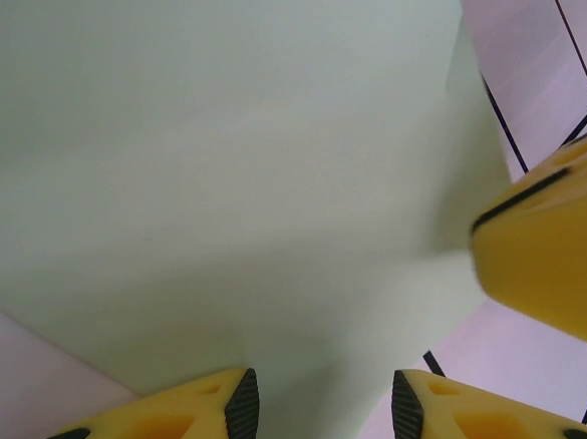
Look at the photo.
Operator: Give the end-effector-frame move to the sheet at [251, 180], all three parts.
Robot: Estimate: 2.0 centimetres left, 4.0 centimetres up and 3.3 centimetres forward.
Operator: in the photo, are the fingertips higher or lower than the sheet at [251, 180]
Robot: The fingertips are lower in the photo.
